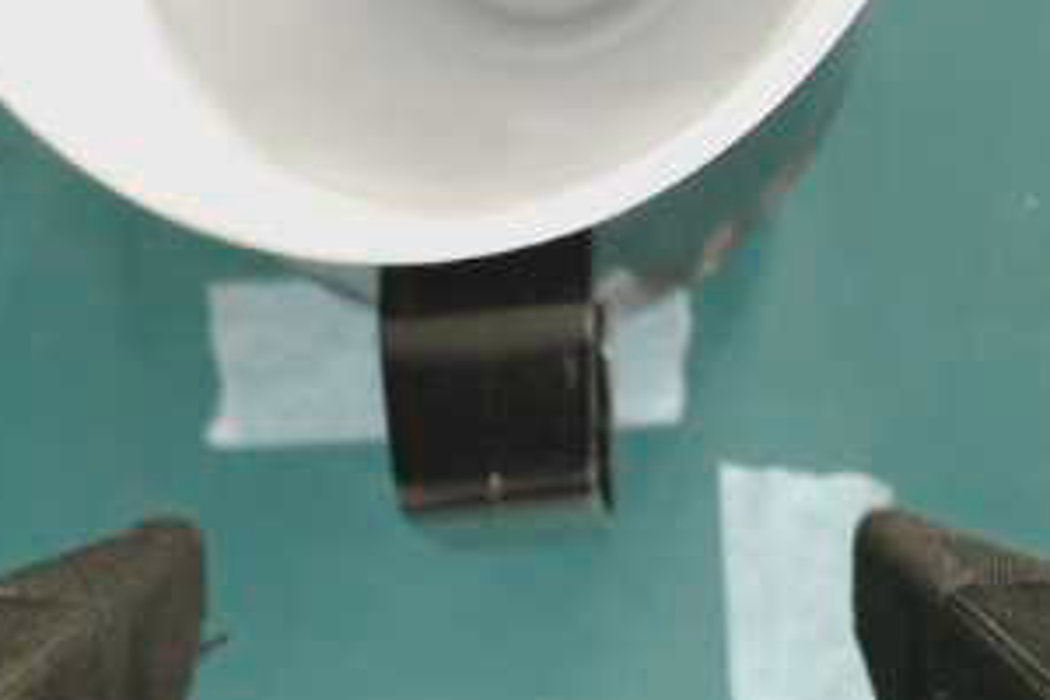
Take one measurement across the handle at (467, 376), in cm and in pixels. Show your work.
True size ≈ 1.8 cm
Endpoints: (384, 381), (608, 368)
Size in pixels = √((608 - 384)² + (381 - 368)²) = 224 px
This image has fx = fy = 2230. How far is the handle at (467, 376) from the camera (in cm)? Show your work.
Depth = focal length × true size / size in pixels = 2230 × 1.8 / 224 = 17.9 cm
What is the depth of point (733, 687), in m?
0.230
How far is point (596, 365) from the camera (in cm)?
17.8
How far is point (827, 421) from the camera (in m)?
0.232
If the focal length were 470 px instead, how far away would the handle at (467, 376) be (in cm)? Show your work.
Depth = focal length × true size / size in pixels = 470 × 1.8 / 224 = 3.8 cm
